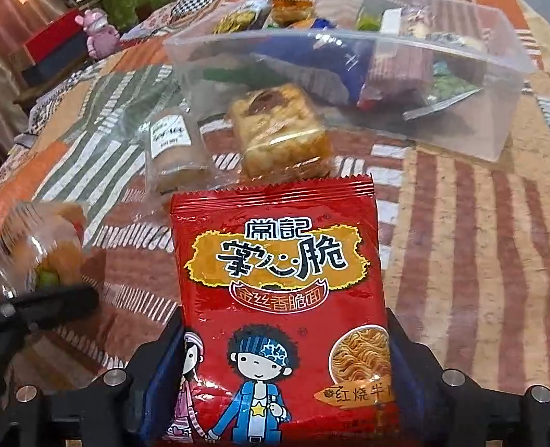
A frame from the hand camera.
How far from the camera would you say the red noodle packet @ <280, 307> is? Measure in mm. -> about 91 mm
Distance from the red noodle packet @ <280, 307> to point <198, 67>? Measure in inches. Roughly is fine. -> about 8 in
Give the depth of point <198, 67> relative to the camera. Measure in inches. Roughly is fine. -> about 9 in
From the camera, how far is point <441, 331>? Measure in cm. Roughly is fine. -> about 11 cm
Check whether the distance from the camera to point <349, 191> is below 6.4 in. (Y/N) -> Y
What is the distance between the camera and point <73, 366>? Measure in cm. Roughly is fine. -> about 13 cm
